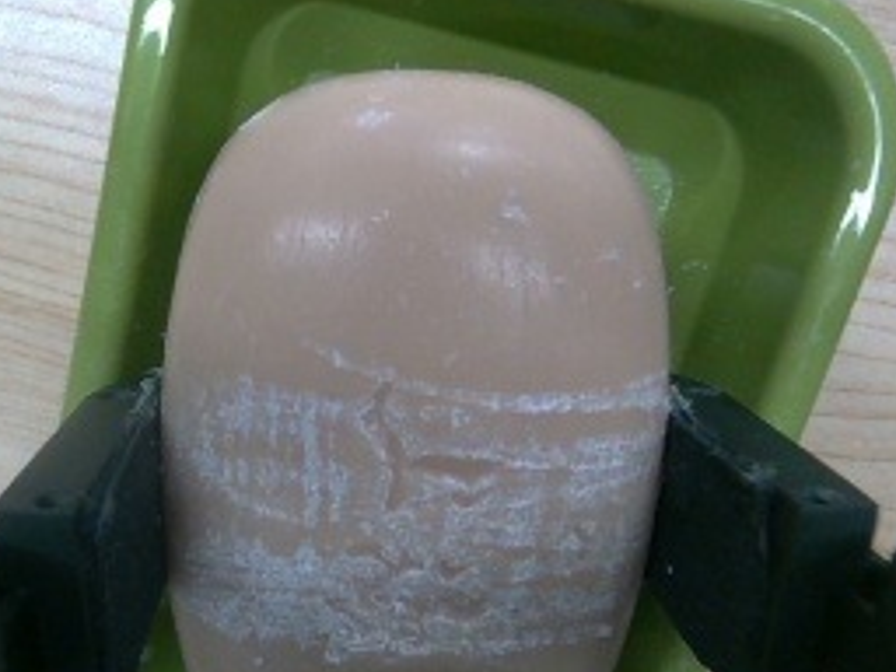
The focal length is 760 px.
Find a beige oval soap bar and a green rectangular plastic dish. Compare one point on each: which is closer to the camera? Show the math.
Beige oval soap bar: pixel (414, 337), depth ~ 7.1 cm
Green rectangular plastic dish: pixel (729, 75), depth ~ 9.5 cm
Depths: 7.1 < 9.5
Closer: beige oval soap bar
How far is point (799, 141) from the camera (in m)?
0.093
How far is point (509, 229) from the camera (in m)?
0.071
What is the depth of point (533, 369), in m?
0.073
